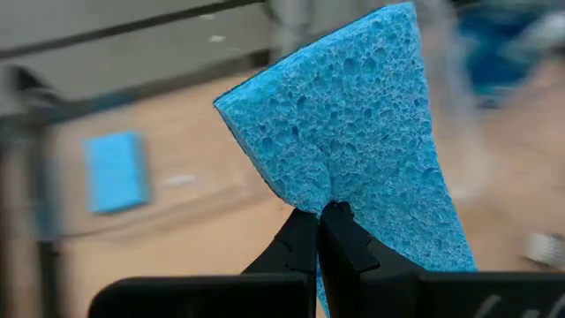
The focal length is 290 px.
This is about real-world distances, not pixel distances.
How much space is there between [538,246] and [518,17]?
288mm

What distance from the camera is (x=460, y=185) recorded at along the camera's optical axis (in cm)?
40.7

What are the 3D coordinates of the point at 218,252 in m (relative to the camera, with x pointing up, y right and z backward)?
(-0.112, -0.082, -0.354)

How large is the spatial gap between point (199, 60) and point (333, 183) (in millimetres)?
423

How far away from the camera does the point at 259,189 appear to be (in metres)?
0.39

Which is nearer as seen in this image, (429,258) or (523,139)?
(429,258)

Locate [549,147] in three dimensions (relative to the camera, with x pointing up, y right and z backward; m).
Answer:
(0.022, 0.412, -0.439)

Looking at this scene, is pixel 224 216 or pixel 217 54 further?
pixel 217 54

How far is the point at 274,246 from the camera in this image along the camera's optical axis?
0.07 m

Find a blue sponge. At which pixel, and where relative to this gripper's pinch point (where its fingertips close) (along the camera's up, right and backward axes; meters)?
(354, 140), offset (0.026, 0.014, 0.011)

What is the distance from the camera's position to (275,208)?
37.9 centimetres

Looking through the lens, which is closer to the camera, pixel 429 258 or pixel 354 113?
pixel 354 113

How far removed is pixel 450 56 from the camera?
0.30 meters

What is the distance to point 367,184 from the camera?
0.348 ft

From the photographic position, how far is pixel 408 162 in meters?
0.11

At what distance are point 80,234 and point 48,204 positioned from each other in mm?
59

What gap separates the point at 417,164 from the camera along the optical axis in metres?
0.11

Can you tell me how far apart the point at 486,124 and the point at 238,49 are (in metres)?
0.42
